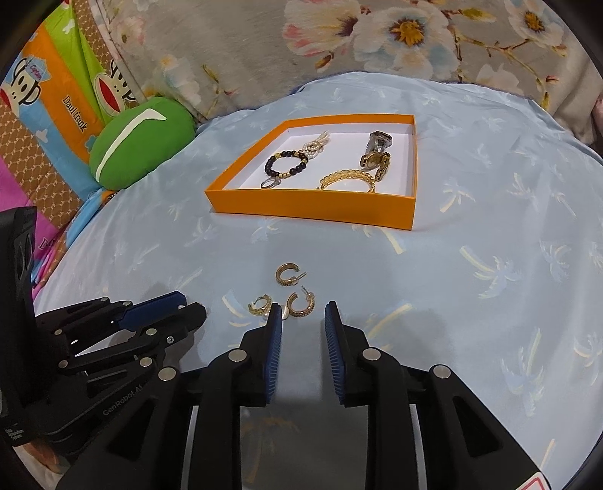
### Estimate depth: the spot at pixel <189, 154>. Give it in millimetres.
Roughly 452 millimetres.

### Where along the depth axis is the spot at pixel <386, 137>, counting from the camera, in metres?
Roughly 0.264 metres.

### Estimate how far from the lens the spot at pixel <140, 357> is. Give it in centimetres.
Roughly 8.8 centimetres.

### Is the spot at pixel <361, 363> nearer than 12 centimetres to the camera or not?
Yep.

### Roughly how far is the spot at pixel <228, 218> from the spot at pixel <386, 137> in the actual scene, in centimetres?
Roughly 22.2 centimetres.

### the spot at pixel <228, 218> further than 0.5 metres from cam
Nope.

